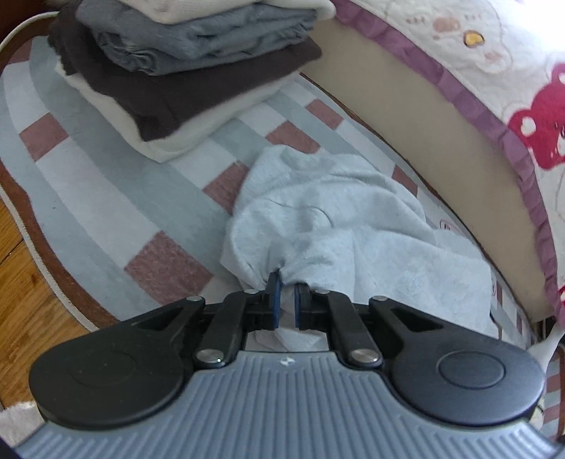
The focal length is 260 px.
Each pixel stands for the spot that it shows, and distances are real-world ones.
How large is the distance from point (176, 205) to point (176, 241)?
0.04 metres

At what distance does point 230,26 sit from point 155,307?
239 mm

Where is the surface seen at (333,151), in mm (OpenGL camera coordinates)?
(72, 113, -405)

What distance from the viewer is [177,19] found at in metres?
0.12

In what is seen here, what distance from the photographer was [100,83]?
16.9 centimetres

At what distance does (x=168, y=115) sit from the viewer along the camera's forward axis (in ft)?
0.62

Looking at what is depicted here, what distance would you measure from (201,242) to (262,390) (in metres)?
0.21

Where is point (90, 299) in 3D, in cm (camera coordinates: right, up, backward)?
(-16.4, -6.4, -17.0)

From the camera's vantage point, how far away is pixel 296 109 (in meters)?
0.42

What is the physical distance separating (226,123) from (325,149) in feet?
0.51

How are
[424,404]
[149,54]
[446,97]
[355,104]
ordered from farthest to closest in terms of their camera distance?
[355,104] → [446,97] → [149,54] → [424,404]

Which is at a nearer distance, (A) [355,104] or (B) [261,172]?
(B) [261,172]

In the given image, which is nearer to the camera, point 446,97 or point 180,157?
point 180,157

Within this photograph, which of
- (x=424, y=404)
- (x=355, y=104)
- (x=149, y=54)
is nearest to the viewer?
(x=424, y=404)

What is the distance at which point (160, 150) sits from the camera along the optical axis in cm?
22.5

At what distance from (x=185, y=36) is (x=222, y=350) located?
0.19 meters

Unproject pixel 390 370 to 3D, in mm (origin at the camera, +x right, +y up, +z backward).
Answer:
(26, -37, -55)

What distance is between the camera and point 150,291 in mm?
200

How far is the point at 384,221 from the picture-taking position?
0.25m

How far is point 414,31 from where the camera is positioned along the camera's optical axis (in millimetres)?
321

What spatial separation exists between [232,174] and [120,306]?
185 millimetres

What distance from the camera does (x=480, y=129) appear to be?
0.36m
